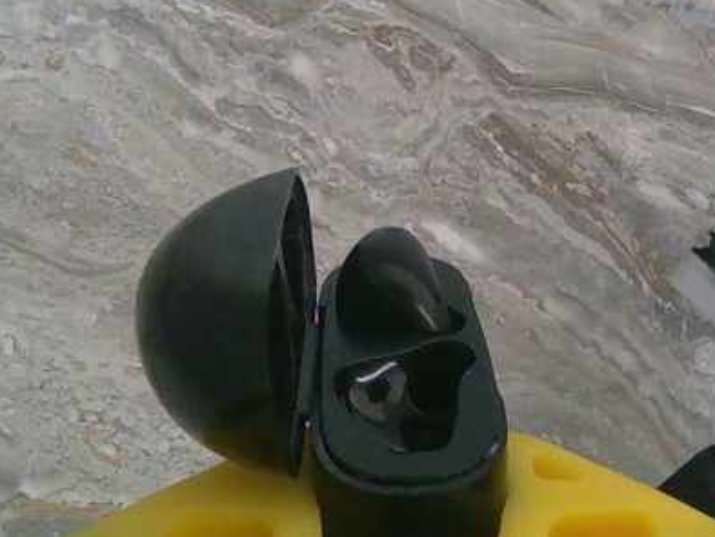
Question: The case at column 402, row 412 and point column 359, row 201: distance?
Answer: 24.0cm.

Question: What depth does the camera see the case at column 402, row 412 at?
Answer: 7.9cm.

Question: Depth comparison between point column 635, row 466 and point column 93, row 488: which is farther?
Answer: Point column 635, row 466.

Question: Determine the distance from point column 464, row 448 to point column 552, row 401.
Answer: 24.4cm.

